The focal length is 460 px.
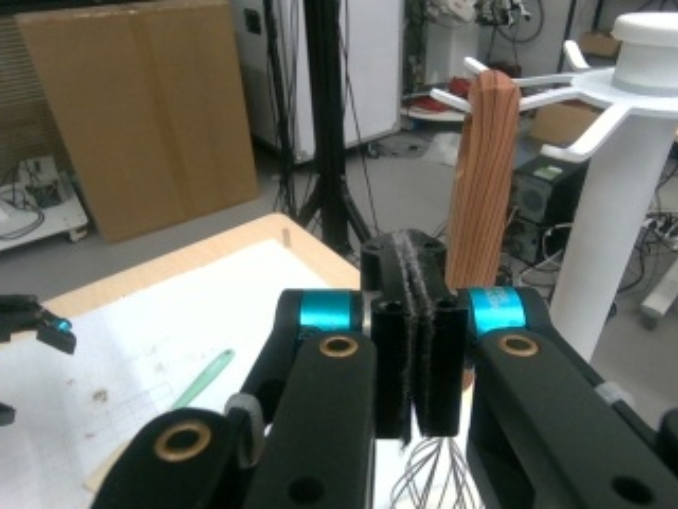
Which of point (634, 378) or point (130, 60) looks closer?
point (634, 378)

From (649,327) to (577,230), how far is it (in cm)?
163.0

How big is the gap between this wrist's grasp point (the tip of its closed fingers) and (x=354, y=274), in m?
0.635

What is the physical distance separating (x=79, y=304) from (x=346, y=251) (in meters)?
1.165

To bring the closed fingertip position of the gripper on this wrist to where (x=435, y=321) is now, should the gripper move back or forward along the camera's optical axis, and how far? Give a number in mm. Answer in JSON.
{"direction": "back", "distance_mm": 31}

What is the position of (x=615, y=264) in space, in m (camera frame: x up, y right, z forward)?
(-0.003, 0.087, 0.142)

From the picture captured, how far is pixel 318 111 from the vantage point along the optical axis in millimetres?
1511

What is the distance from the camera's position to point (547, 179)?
5.138ft

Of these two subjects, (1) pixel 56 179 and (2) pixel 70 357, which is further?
(1) pixel 56 179

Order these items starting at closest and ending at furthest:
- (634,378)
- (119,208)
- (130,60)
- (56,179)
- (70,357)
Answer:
(70,357)
(634,378)
(130,60)
(119,208)
(56,179)

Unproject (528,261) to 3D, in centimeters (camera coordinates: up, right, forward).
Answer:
(-2.9, 73.3, 175.6)

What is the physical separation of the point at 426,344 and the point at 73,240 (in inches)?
89.07

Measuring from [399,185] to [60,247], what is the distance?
1.574 metres

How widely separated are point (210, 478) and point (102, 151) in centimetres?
204.7

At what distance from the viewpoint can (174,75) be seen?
1.838m

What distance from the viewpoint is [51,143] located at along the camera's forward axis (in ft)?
7.634

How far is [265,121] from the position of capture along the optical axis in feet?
8.019

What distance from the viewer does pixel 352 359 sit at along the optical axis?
0.218ft

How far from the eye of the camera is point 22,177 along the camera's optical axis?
2.163m

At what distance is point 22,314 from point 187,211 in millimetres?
1726

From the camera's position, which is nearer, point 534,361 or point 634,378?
point 534,361

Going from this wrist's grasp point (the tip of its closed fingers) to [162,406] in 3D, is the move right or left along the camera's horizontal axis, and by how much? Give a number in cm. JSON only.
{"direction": "left", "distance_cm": 22.0}

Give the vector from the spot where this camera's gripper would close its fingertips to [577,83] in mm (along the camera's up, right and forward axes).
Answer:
(53, 53, 12)

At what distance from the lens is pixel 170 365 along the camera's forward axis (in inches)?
23.53

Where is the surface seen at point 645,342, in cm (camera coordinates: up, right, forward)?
(-27.7, 96.3, 141.1)

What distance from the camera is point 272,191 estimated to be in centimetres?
233.2

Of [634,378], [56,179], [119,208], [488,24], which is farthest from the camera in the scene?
[488,24]
